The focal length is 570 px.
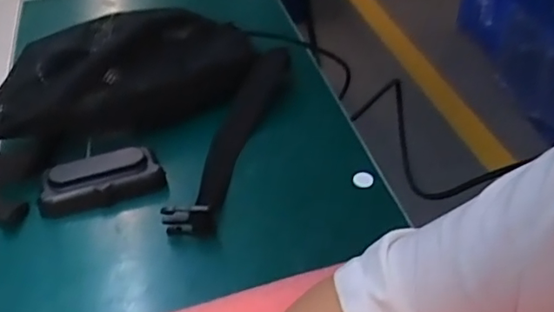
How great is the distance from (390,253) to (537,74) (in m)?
1.22

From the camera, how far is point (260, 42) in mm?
604

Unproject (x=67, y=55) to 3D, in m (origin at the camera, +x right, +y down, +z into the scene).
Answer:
(-0.211, -0.101, 0.573)

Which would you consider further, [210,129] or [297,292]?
[210,129]

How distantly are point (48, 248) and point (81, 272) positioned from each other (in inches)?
1.53

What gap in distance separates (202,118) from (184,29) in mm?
92

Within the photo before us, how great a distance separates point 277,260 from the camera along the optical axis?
1.551 ft

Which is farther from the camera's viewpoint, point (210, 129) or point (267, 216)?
point (210, 129)

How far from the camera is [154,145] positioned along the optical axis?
553mm

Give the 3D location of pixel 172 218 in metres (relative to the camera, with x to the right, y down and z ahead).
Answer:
(-0.084, 0.050, 0.457)

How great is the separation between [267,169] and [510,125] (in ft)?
4.18

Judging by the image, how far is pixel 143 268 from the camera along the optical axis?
1.479ft

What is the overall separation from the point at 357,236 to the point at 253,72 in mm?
209

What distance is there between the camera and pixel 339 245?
484 mm

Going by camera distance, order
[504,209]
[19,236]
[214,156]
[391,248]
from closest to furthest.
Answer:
[504,209]
[391,248]
[19,236]
[214,156]

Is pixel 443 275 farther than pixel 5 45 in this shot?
No

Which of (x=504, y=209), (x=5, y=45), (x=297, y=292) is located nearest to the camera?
(x=504, y=209)

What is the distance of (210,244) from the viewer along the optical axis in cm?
47.4

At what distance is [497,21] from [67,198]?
1.39 metres

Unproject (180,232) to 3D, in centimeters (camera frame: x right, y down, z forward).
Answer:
(-8.0, 6.3, 47.0)

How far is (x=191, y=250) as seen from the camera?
1.533ft

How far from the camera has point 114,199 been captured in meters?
0.50

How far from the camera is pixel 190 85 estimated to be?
57.5 centimetres
